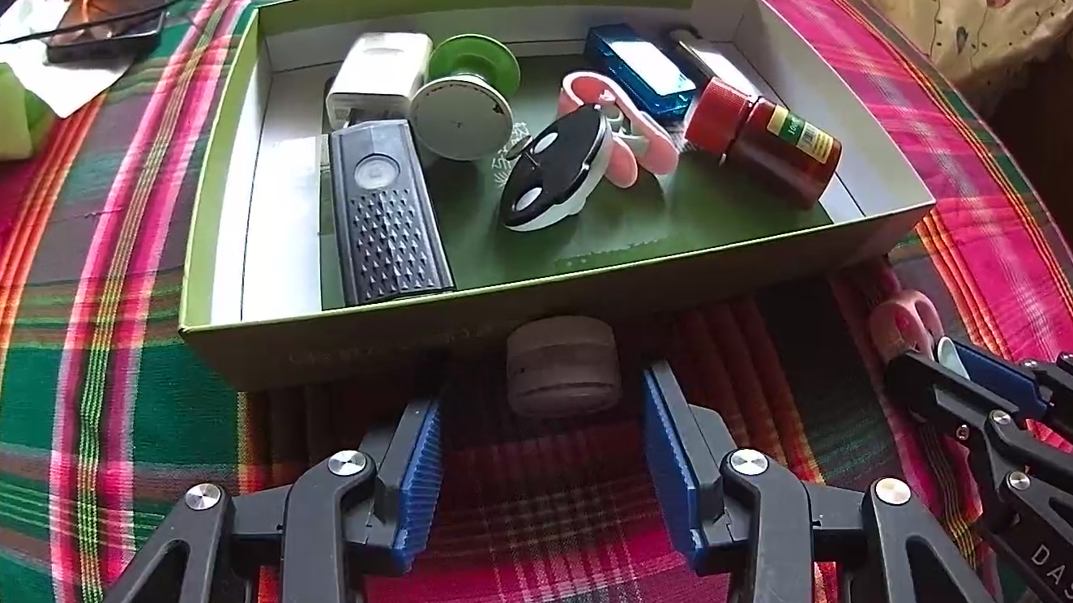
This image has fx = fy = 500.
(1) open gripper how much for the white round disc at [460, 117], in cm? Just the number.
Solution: 3.4
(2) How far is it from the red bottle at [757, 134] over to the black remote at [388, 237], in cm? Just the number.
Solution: 12.9
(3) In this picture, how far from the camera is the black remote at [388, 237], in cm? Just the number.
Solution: 12.2
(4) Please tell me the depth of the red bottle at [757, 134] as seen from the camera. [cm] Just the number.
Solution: 16.5
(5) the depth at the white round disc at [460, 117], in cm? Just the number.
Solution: 15.5
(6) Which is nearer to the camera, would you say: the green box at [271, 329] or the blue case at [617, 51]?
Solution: green box
